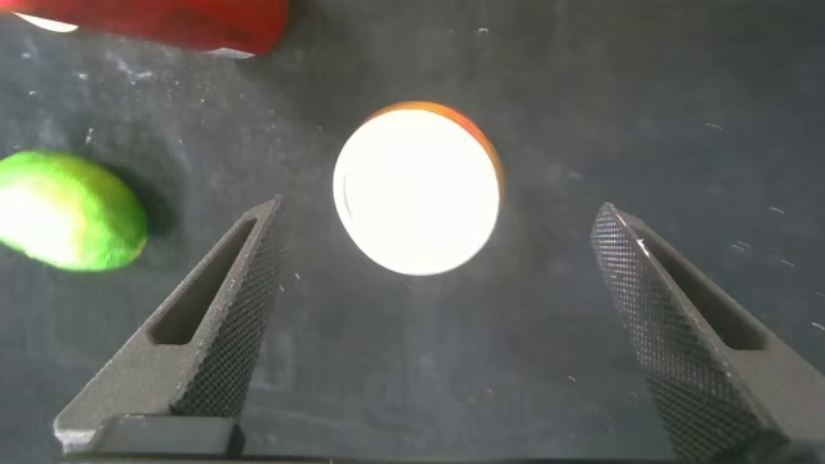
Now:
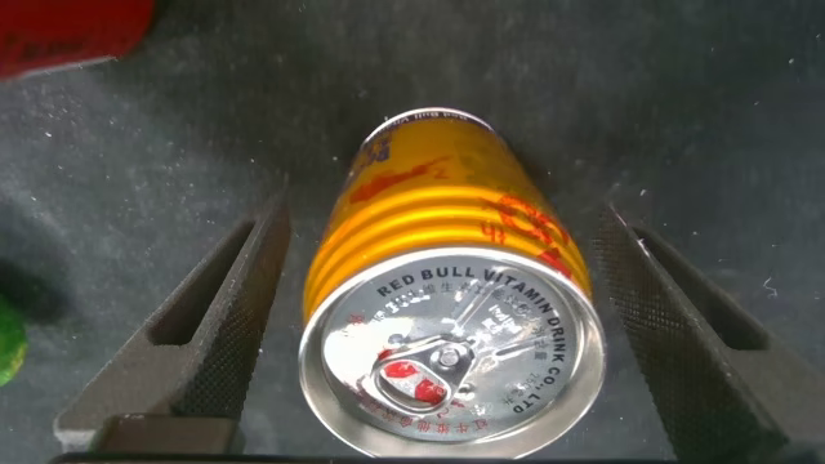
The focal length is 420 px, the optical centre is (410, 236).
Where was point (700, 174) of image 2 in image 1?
[614, 163]
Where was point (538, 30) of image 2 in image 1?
[502, 59]
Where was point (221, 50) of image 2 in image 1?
[314, 58]
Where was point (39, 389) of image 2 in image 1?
[134, 292]
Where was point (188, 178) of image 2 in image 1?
[278, 136]
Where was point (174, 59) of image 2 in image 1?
[287, 61]
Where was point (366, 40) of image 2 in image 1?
[399, 58]
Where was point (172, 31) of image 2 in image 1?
[289, 45]
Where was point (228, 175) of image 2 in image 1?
[303, 137]
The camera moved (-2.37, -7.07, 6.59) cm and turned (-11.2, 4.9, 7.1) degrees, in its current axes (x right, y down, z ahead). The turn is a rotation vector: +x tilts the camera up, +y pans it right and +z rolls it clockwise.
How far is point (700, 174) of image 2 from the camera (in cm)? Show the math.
Match in image 1: (614, 163)
Lens distortion: small
Corrected for the turn = (614, 163) rotated by (11.2, -4.9, -7.1) degrees = (566, 55)
Shift in x = 566 − 700 = -134 px
Pixels from centre = 566 − 410 = 156 px
Depth = (focal length × move right − pixels from centre × move ahead) / shift = (420 × (-2.37) − 156 × 6.59) / (-134) = (-995.4 − 1028.04) / (-134) = -2023.44 / (-134) = 15.1 cm
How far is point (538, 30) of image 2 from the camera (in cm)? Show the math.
Match in image 1: (502, 59)
Lens distortion: small
Corrected for the turn = (502, 59) rotated by (11.2, -4.9, -7.1) degrees = (443, -54)
Shift in x = 443 − 538 = -95 px
Pixels from centre = 443 − 410 = 33 px
Depth = (focal length × move right − pixels from centre × move ahead) / shift = (420 × (-2.37) − 33 × 6.59) / (-95) = (-995.4 − 217.47) / (-95) = -1212.87 / (-95) = 12.8 cm
